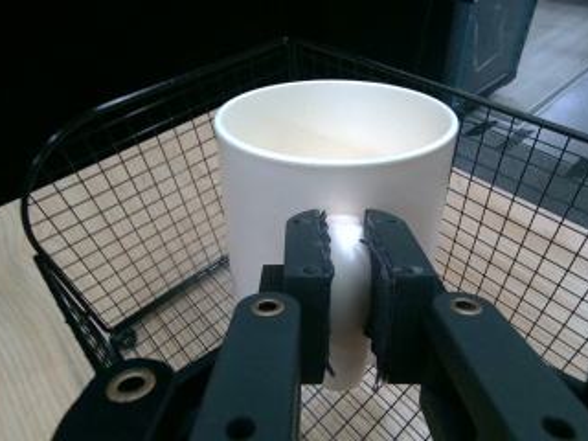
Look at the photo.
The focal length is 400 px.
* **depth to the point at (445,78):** 1.3 meters
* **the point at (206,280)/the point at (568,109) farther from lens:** The point at (568,109)
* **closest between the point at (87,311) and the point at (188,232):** The point at (87,311)
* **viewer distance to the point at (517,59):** 1.6 meters
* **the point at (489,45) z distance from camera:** 1.5 meters
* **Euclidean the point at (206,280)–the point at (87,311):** 0.1 meters
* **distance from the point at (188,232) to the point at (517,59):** 1.8 meters
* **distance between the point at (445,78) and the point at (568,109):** 0.7 meters
